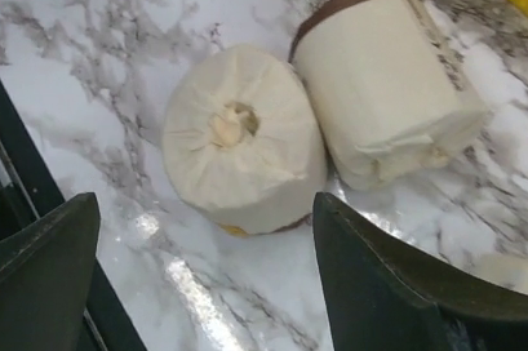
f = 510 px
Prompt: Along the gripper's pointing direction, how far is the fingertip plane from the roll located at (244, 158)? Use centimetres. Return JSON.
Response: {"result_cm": 12.2}

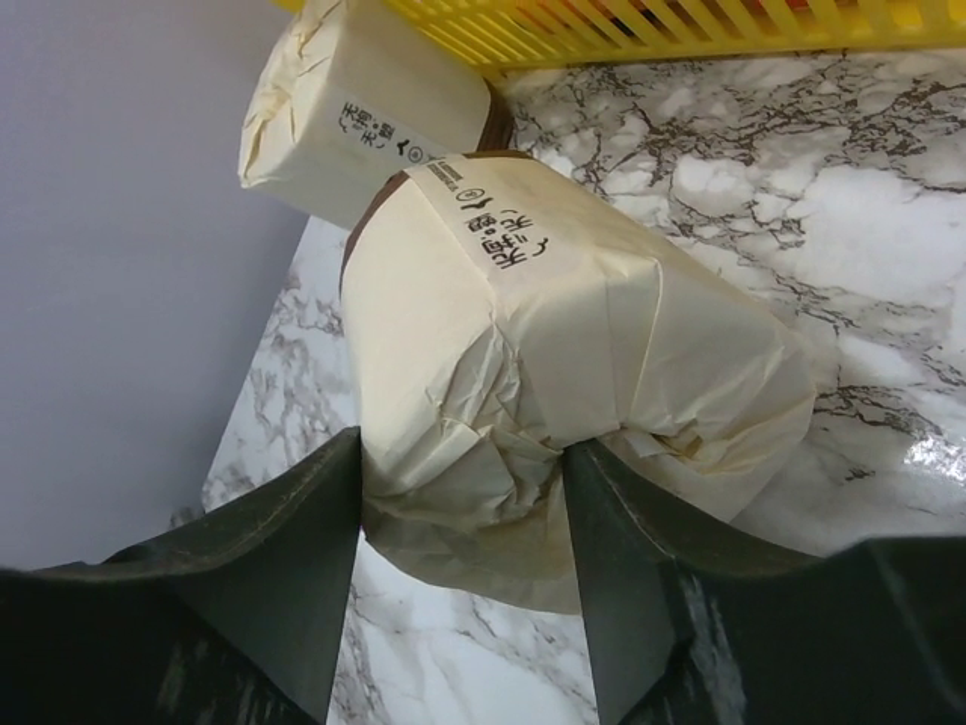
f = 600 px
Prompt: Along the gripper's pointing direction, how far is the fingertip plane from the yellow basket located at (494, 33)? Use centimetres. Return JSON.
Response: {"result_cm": 23.8}

